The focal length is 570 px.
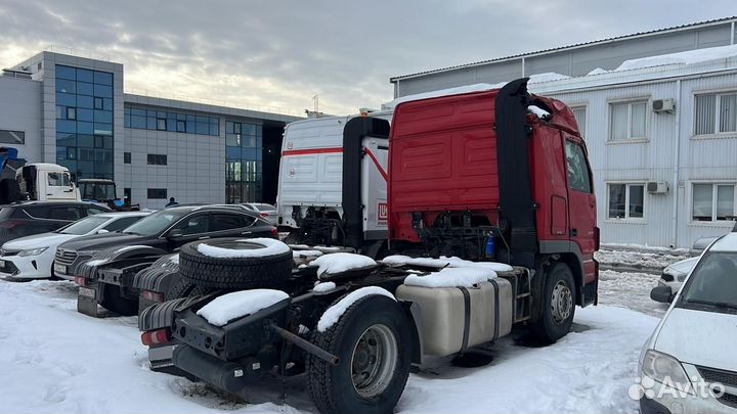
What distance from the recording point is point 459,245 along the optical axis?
6.98 meters

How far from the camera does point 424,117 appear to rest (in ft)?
24.4

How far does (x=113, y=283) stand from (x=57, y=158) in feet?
127

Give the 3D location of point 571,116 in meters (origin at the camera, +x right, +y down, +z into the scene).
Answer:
(2.70, -1.21, 7.61)

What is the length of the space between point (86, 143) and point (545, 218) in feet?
136

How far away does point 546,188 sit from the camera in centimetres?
654

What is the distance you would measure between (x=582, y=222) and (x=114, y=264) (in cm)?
599

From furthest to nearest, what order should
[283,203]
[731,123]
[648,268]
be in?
[731,123], [648,268], [283,203]

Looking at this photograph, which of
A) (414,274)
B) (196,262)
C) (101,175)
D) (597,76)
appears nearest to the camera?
(196,262)

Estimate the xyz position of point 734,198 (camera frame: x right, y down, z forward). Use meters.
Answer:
(11.96, -0.27, 18.73)

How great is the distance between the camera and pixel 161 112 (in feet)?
155

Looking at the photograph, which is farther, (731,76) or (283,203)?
(731,76)

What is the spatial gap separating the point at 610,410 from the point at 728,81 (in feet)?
58.9

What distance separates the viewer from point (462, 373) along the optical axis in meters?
5.78

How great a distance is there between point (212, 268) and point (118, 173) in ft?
139

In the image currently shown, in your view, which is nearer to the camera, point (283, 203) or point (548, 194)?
point (548, 194)

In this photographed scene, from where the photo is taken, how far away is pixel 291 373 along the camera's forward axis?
4426 mm

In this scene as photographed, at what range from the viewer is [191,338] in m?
3.99

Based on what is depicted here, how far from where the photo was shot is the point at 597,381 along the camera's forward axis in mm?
5172

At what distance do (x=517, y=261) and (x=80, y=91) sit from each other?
41787 mm

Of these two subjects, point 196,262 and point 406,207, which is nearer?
point 196,262

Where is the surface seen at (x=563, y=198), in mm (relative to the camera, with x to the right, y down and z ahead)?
(2361, -99, 6941)

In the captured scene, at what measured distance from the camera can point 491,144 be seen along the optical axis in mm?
6773
